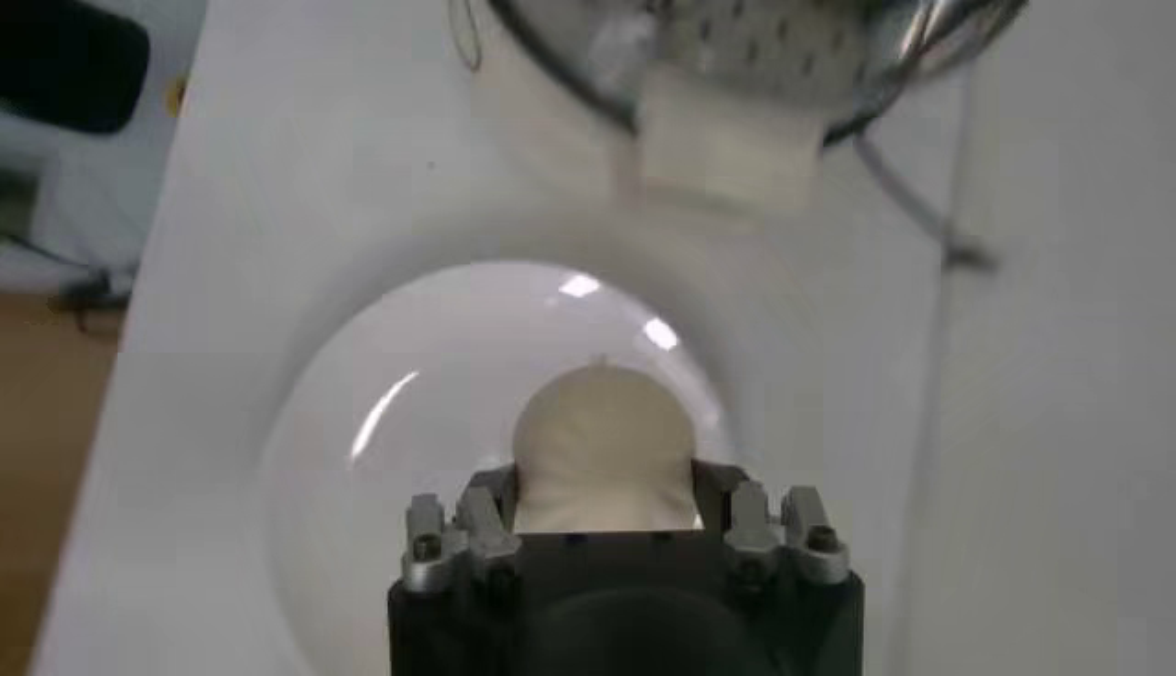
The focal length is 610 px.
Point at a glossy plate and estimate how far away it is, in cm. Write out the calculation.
Position in the image: (414, 390)
Edges: (267, 557), (658, 316)
Size in the image = sqrt((658 - 267)^2 + (557 - 316)^2) = 459 px
Actual size: about 29.3 cm
Distance from the camera = focal length * actual size / size in the image = 610 * 29.3 / 459 = 38.9 cm
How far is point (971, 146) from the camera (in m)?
0.53
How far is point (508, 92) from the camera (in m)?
0.44
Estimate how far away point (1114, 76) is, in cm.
57.2
